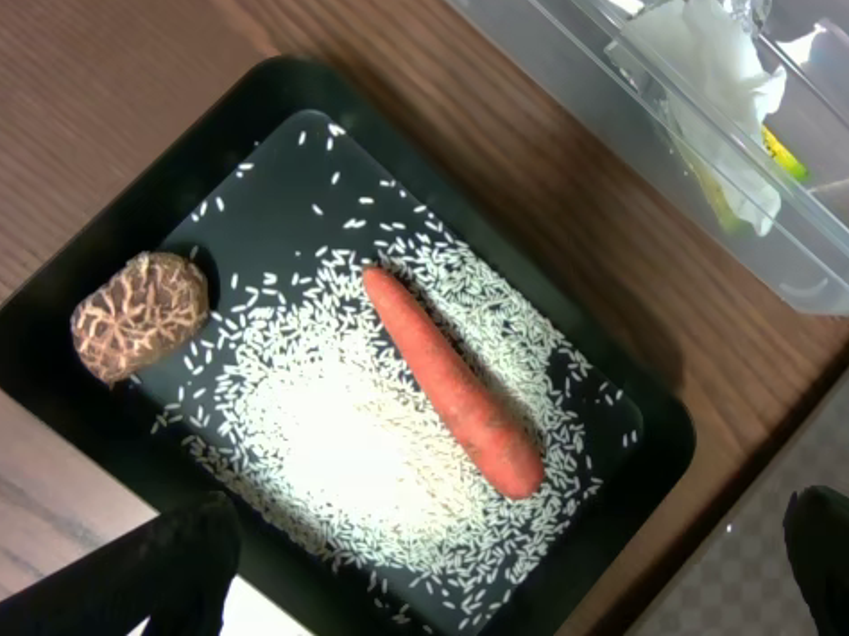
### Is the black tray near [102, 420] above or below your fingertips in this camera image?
The black tray near [102, 420] appears above the fingertips in the camera image.

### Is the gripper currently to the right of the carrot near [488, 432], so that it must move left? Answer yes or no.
Yes.

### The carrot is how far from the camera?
I'd estimate 27.7 centimeters.

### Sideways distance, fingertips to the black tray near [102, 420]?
About 18.9 centimeters left.

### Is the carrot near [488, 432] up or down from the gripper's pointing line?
The gripper should go down.

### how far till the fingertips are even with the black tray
Approximately 14.6 centimeters.

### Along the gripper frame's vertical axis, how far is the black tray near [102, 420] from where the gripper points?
It's 8.8 centimeters down in the gripper's frame.

